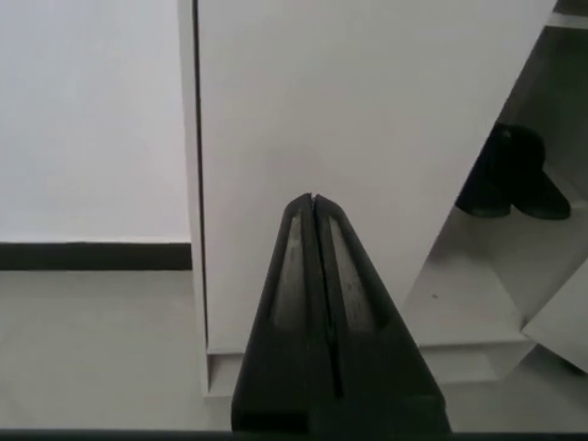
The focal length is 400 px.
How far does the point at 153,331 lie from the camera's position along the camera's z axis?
2.085 ft

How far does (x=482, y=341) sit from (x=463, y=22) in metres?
0.451

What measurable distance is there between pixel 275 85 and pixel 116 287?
1.830 feet

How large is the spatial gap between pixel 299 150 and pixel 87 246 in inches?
20.76

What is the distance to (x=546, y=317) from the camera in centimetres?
53.2

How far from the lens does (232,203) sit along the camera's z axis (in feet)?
1.031

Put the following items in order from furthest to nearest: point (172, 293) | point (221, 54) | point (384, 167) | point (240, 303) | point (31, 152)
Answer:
point (172, 293) > point (31, 152) > point (240, 303) > point (384, 167) > point (221, 54)

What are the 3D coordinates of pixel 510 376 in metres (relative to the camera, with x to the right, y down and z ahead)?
(0.358, 0.260, 0.673)

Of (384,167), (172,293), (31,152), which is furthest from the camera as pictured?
(172,293)

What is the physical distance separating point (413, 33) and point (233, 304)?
0.931ft

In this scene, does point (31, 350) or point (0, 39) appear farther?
point (31, 350)

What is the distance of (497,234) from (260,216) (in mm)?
479

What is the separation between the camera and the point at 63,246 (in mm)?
664

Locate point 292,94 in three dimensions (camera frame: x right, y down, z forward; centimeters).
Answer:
(-0.2, -8.2, 26.3)

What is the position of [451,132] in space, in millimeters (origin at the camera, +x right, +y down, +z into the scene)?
(117, -66, 305)

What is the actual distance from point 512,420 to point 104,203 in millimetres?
721

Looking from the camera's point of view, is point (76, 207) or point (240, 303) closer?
point (240, 303)

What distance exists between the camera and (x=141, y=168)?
23.48 inches

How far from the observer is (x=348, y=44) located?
0.248m

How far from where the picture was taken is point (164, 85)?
1.703 feet

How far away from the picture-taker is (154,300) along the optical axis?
2.212ft

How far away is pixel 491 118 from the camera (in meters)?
0.302

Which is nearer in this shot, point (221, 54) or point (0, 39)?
point (221, 54)
